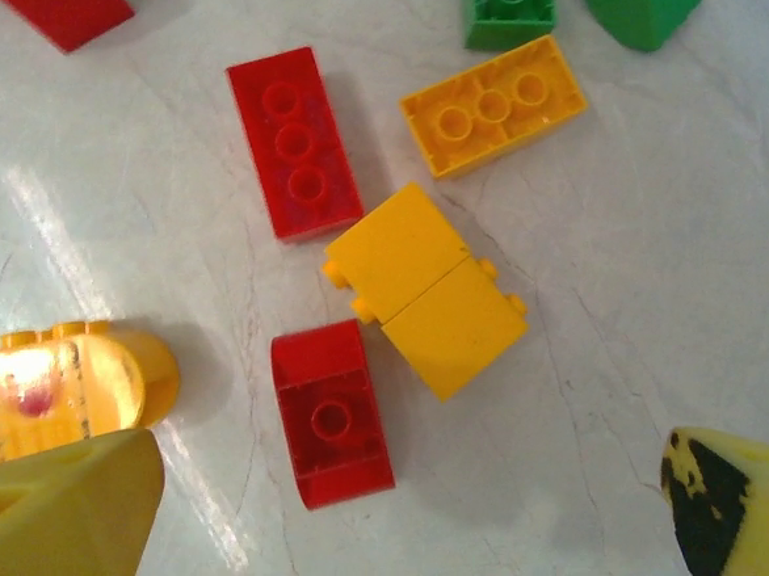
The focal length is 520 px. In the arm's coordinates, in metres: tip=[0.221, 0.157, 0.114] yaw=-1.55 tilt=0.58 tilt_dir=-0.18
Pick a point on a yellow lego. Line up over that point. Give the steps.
Yellow lego: at (495, 106)
Going straight down, the gripper lands at: (378, 394)
Error right in the image ≈ 0.044 m
Error up in the image ≈ 0.102 m
Image right, in the arm's axes = (cos(yaw), sin(yaw)) = (cos(-1.55), sin(-1.55)) = (0.021, -1.000)
Image up, in the arm's axes = (-sin(yaw), cos(yaw)) = (1.000, 0.021)
Move = error right × image right + error up × image up = 0.044 × (0.021, -1.000) + 0.102 × (1.000, 0.021) = (0.103, -0.042) m
Target = tip + move = (0.221, 0.157) + (0.103, -0.042) = (0.324, 0.115) m
Distance to move = √(0.103² + (-0.042)²) = 0.111 m
Lined up to begin with (within 0.02 m)? 0.111 ≥ 0.02, so no
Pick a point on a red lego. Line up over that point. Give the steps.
Red lego: at (320, 371)
Going straight down, the gripper lands at: (378, 394)
Error right in the image ≈ -0.019 m
Error up in the image ≈ 0.007 m
Image right, in the arm's axes = (cos(yaw), sin(yaw)) = (cos(-1.55), sin(-1.55)) = (0.021, -1.000)
Image up, in the arm's axes = (-sin(yaw), cos(yaw)) = (1.000, 0.021)
Move = error right × image right + error up × image up = -0.019 × (0.021, -1.000) + 0.007 × (1.000, 0.021) = (0.007, 0.019) m
Target = tip + move = (0.221, 0.157) + (0.007, 0.019) = (0.228, 0.176) m
Distance to move = √(0.007² + 0.019²) = 0.02025 m
Lined up to begin with (within 0.02 m)? 0.02025 ≥ 0.02, so no
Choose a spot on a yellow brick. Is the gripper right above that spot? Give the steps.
Yellow brick: at (463, 323)
Going straight down, the gripper lands at: (378, 394)
Error right in the image ≈ 0.027 m
Error up in the image ≈ 0.023 m
Image right, in the arm's axes = (cos(yaw), sin(yaw)) = (cos(-1.55), sin(-1.55)) = (0.021, -1.000)
Image up, in the arm's axes = (-sin(yaw), cos(yaw)) = (1.000, 0.021)
Move = error right × image right + error up × image up = 0.027 × (0.021, -1.000) + 0.023 × (1.000, 0.021) = (0.024, -0.027) m
Target = tip + move = (0.221, 0.157) + (0.024, -0.027) = (0.245, 0.130) m
Distance to move = √(0.024² + (-0.027)²) = 0.036 m
Lined up (within 0.02 m)? 0.036 ≥ 0.02, so no
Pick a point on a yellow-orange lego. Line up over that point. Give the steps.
Yellow-orange lego: at (70, 382)
Going straight down, the gripper lands at: (378, 394)
Error right in the image ≈ -0.096 m
Error up in the image ≈ 0.007 m
Image right, in the arm's axes = (cos(yaw), sin(yaw)) = (cos(-1.55), sin(-1.55)) = (0.021, -1.000)
Image up, in the arm's axes = (-sin(yaw), cos(yaw)) = (1.000, 0.021)
Move = error right × image right + error up × image up = -0.096 × (0.021, -1.000) + 0.007 × (1.000, 0.021) = (0.005, 0.096) m
Target = tip + move = (0.221, 0.157) + (0.005, 0.096) = (0.226, 0.253) m
Distance to move = √(0.005² + 0.096²) = 0.096 m
Lined up to begin with (within 0.02 m)? 0.096 ≥ 0.02, so no
